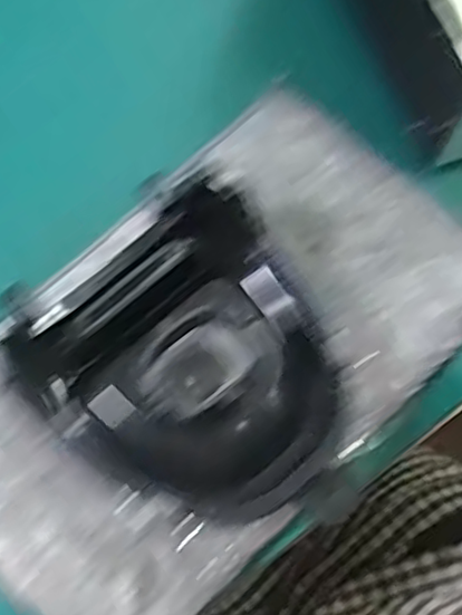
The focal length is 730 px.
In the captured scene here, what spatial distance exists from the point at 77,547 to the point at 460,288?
212mm

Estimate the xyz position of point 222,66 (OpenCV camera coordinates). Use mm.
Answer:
(-6, -147, 460)

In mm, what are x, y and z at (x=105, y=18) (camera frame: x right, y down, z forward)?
(-78, -177, 460)

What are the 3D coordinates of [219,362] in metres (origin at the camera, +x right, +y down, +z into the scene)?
(-0.005, 0.024, 0.319)

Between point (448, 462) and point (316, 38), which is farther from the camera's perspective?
point (448, 462)

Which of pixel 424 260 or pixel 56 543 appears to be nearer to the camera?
pixel 56 543

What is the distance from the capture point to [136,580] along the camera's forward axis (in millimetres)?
296

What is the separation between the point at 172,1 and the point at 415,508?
38.3cm

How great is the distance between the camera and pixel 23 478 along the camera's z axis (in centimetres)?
31.7

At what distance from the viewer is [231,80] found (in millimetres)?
459

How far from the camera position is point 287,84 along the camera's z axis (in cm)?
42.9

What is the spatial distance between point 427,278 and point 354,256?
0.119 ft

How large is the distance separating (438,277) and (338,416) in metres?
0.099

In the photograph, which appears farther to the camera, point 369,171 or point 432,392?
point 369,171

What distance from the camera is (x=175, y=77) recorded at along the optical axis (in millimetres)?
471

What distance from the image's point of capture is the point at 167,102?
472mm

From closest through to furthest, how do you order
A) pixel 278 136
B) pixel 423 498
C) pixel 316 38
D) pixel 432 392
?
pixel 432 392, pixel 278 136, pixel 316 38, pixel 423 498

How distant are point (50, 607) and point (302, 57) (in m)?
0.320

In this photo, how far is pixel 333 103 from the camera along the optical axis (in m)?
0.415

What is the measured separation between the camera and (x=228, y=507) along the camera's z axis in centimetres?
28.6

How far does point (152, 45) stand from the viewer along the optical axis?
467 millimetres

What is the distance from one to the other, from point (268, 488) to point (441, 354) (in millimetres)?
112

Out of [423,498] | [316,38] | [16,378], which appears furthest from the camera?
[423,498]
